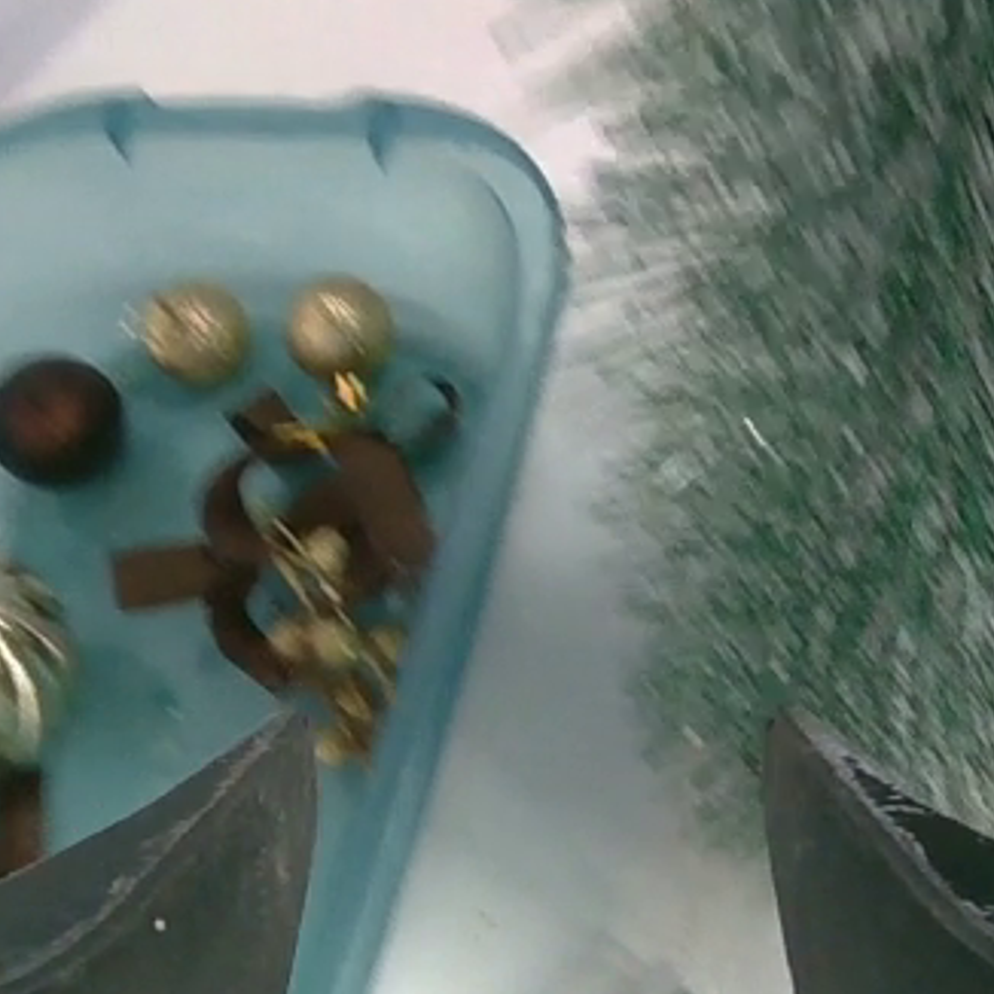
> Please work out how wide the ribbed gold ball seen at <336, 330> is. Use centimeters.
3.6 centimeters
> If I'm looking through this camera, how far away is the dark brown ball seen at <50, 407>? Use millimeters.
406 millimeters
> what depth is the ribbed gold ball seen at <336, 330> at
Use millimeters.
408 millimeters
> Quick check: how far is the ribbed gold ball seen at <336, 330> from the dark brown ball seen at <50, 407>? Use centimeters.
10.2 centimeters
